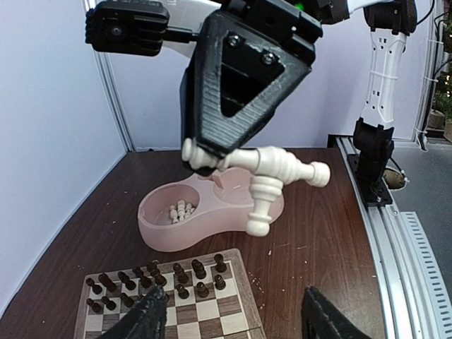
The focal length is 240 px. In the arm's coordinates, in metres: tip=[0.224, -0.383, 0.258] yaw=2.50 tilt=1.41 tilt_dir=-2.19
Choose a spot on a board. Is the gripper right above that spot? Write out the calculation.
Board: at (227, 314)
Where the gripper would land: below the picture
Gap right in the picture ~ -0.043 m
Gap up in the picture ~ 0.088 m
Picture right, in the arm's axes = (cos(yaw), sin(yaw)) = (cos(2.50), sin(2.50)) = (-0.801, 0.598)
Picture up, in the arm's axes = (-sin(yaw), cos(yaw)) = (-0.598, -0.801)
Move = gap right * picture right + gap up * picture up = -0.043 * (-0.801, 0.598) + 0.088 * (-0.598, -0.801) = (-0.018, -0.096) m
Target = tip + move = (0.224, -0.383) + (-0.018, -0.096) = (0.206, -0.479) m
Length of the move = sqrt((-0.018)**2 + (-0.096)**2) = 0.098 m
Lined up (within 0.02 m)? 0.098 >= 0.02, so no
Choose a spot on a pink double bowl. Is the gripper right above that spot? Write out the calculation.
Pink double bowl: at (215, 205)
Where the gripper would land: below the picture
Gap right in the picture ~ -0.064 m
Gap up in the picture ~ 0.286 m
Picture right, in the arm's axes = (cos(yaw), sin(yaw)) = (cos(2.50), sin(2.50)) = (-0.801, 0.598)
Picture up, in the arm's axes = (-sin(yaw), cos(yaw)) = (-0.598, -0.801)
Move = gap right * picture right + gap up * picture up = -0.064 * (-0.801, 0.598) + 0.286 * (-0.598, -0.801) = (-0.120, -0.267) m
Target = tip + move = (0.224, -0.383) + (-0.120, -0.267) = (0.104, -0.650) m
Length of the move = sqrt((-0.120)**2 + (-0.267)**2) = 0.293 m
Lined up (within 0.02 m)? 0.293 >= 0.02, so no
